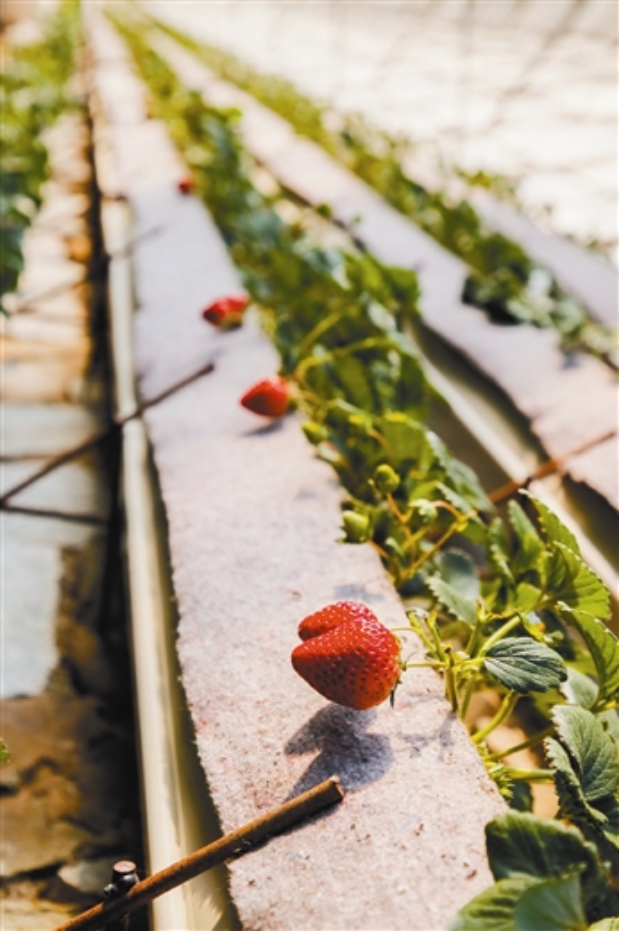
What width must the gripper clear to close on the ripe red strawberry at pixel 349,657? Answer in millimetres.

41 mm wide.

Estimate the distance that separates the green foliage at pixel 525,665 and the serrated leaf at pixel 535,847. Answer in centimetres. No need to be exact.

My estimate is 10 cm.

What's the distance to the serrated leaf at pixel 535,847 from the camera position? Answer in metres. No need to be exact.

0.54 m, roughly.

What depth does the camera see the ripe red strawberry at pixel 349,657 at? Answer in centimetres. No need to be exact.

64 cm.

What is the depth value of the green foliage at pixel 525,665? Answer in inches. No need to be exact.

25 in or so.

